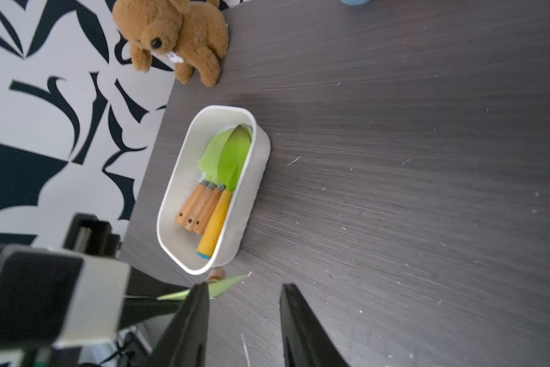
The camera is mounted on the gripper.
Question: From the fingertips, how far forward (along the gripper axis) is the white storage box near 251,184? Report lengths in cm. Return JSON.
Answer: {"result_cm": 22.9}

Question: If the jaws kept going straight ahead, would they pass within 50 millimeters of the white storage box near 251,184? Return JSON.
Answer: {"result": false}

